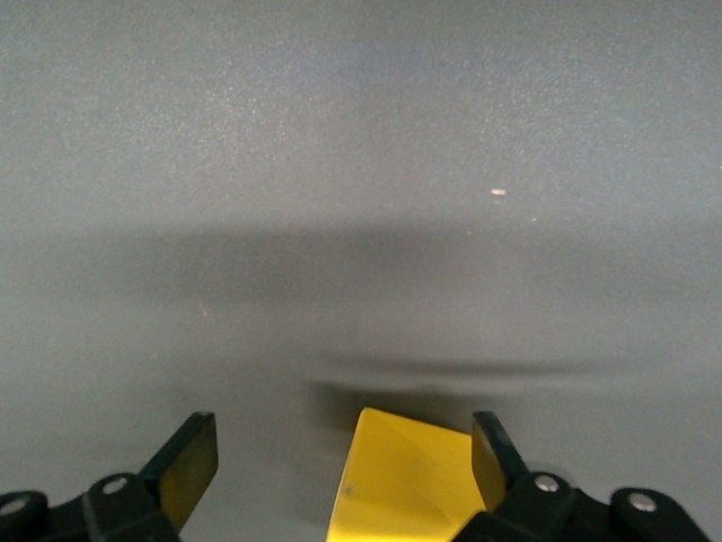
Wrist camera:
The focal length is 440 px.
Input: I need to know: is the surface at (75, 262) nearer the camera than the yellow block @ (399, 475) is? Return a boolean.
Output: false
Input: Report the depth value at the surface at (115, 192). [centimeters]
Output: Estimated at 17.3 cm.
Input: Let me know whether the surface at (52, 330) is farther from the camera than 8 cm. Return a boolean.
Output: true
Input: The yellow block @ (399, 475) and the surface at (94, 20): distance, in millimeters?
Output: I get 196 mm.
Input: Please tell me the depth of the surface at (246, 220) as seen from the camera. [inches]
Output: About 6.7 in from the camera.
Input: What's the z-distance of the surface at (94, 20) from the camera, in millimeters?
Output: That's 160 mm.
